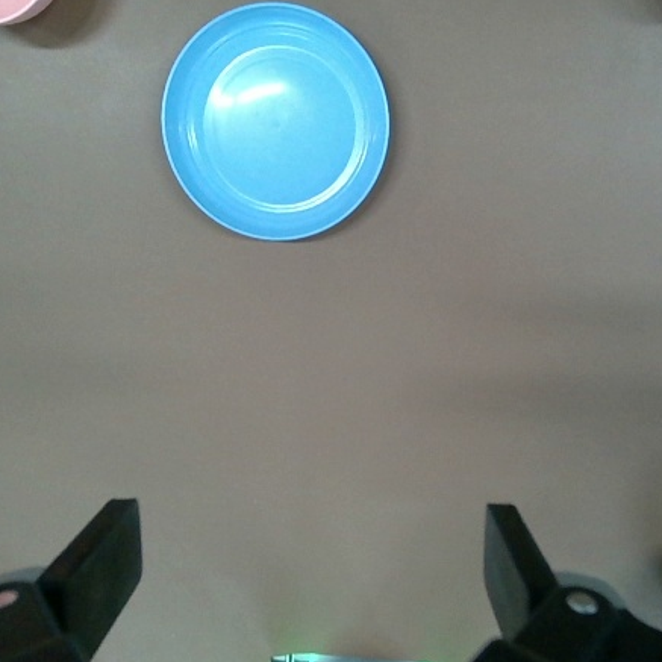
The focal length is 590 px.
What is the current distance between the fingertips and the blue plate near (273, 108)?
roughly 16.9 inches
